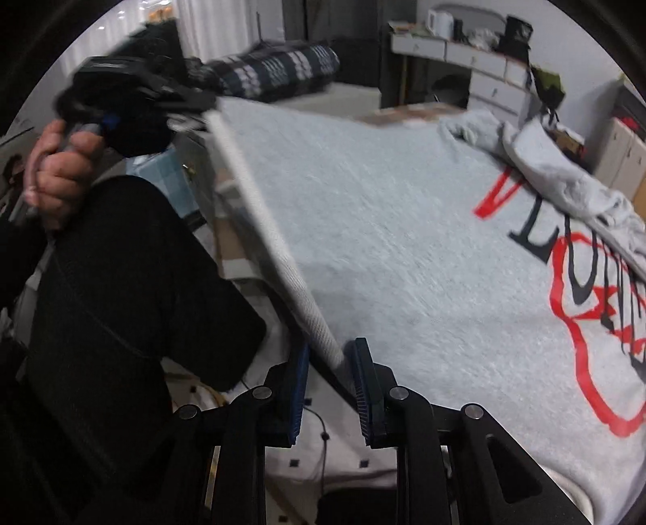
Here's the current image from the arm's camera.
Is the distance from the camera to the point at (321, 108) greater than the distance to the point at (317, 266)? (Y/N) Y
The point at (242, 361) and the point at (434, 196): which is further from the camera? point at (242, 361)
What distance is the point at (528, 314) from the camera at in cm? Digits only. 13.0
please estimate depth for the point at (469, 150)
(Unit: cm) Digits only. 27.8
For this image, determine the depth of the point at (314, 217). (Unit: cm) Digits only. 16.4
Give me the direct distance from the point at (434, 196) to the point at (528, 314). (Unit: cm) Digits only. 12.6
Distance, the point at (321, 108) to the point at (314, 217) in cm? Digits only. 29.3
